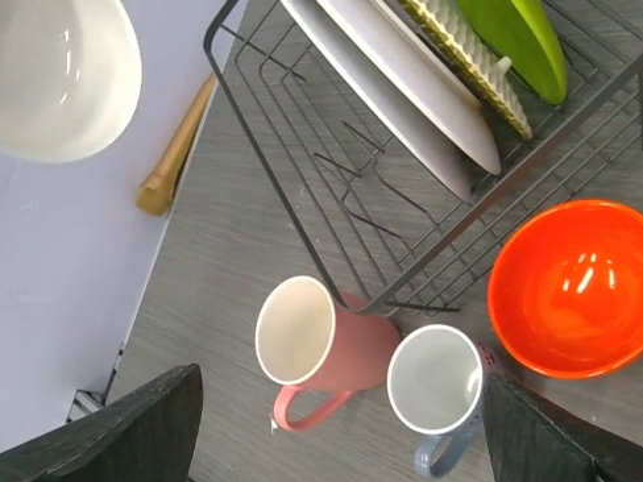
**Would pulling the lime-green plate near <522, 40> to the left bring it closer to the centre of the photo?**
yes

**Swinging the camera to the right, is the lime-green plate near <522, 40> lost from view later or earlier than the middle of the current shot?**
later

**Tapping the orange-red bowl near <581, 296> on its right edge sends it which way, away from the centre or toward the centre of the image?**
toward the centre

